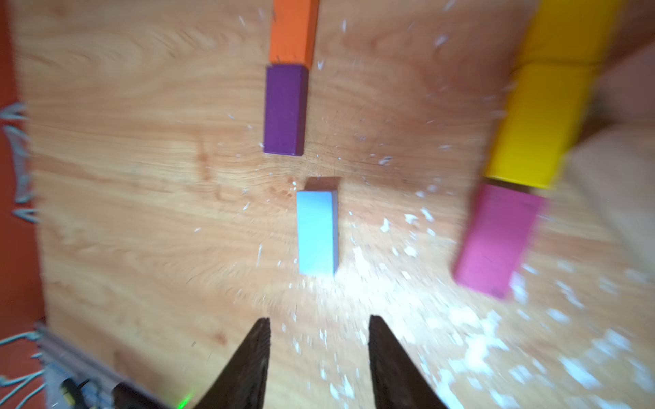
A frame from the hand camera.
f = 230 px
Query: To check whether a tray fits between them, you run a ruler from the magenta block seen at (495, 238) toward the light blue block seen at (317, 234). Which way in the picture does it point, left or right?
Result: left
Query: If the gripper must move toward the magenta block seen at (495, 238), should it shift right or left in the camera image?
Result: right
